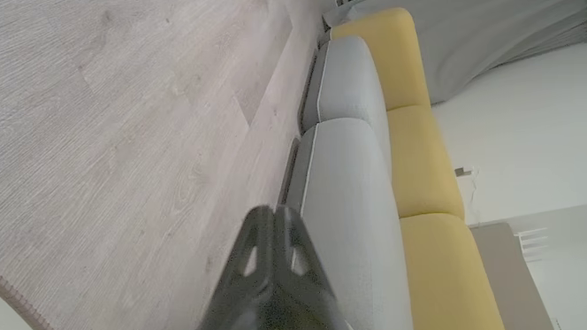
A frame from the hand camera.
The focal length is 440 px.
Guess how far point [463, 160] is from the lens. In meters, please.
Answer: 2.94 m
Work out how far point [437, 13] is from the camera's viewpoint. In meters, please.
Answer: 3.60 m
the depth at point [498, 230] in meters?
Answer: 2.33 m
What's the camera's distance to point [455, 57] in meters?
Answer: 3.67 m
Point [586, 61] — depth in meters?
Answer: 3.54 m
